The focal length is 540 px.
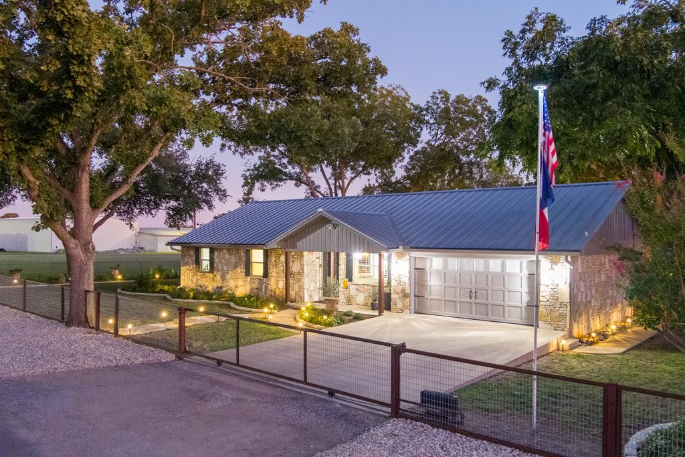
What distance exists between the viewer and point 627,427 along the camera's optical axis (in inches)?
313

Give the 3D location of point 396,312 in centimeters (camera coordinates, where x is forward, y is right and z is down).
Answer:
(1866, 188, 294)

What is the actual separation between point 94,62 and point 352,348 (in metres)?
9.07

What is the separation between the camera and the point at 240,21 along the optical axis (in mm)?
15773

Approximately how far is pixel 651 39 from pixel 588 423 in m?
10.9

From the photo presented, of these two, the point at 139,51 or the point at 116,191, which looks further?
the point at 116,191

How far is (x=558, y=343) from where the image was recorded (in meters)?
14.1

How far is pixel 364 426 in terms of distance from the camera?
783 centimetres

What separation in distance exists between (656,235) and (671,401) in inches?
134

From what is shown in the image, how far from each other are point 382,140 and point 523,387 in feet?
101

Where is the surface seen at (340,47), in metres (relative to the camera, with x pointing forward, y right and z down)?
(16.53, -0.05, -5.58)

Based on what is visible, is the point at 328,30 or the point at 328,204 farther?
the point at 328,204

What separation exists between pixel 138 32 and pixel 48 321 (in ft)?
31.9

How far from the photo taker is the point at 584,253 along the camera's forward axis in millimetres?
14562

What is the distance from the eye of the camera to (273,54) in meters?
15.7

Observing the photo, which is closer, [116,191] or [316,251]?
[116,191]

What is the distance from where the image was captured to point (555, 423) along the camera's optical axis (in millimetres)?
8188

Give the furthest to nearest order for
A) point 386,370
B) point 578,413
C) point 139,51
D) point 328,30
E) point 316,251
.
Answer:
point 316,251, point 328,30, point 139,51, point 386,370, point 578,413

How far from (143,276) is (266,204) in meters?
8.13

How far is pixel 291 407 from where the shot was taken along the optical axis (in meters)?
8.61

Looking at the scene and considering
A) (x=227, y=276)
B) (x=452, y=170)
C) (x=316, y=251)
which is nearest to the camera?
(x=316, y=251)

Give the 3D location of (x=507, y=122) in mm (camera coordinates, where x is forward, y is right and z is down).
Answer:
(17094, 5265, -3396)

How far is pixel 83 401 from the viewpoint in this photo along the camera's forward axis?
8977 millimetres
